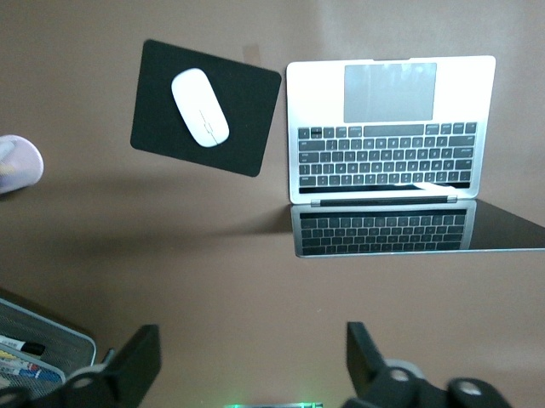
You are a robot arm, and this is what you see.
Q: If someone looks at this photo as it is, which side, right or left, should they search for the laptop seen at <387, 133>?
a. right
b. left
A: a
Q: From the camera's view, which way should the gripper move to reach the laptop: right or left?
a. left
b. right
A: b
Q: Pulling the keyboard seen at <381, 155> to centre it in the picture: is the leading edge its left or right side?
a. left
b. right
A: a
